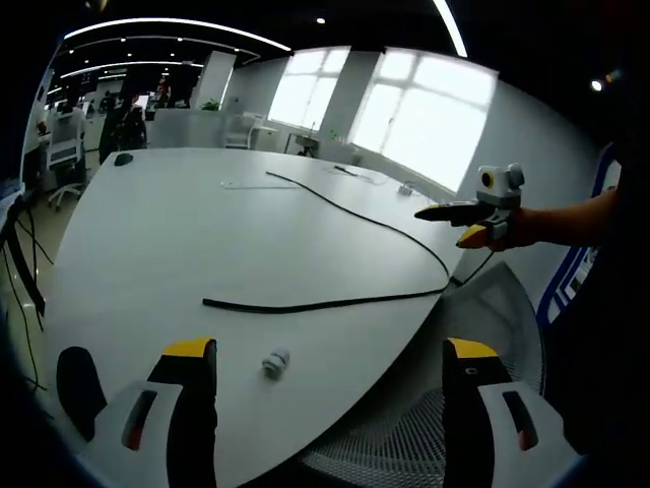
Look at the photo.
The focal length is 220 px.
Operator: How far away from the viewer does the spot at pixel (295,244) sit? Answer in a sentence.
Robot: The spot at pixel (295,244) has a depth from the camera of 0.426 m.
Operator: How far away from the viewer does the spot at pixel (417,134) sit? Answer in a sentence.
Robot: The spot at pixel (417,134) has a depth from the camera of 2.381 m.
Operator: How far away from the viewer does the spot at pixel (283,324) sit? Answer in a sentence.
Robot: The spot at pixel (283,324) has a depth from the camera of 0.257 m.
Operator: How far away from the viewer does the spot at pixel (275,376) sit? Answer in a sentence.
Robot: The spot at pixel (275,376) has a depth from the camera of 0.192 m.
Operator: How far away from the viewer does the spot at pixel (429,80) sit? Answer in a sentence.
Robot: The spot at pixel (429,80) has a depth from the camera of 2.036 m.
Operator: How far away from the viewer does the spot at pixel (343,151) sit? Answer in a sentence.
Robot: The spot at pixel (343,151) has a depth from the camera of 2.059 m.
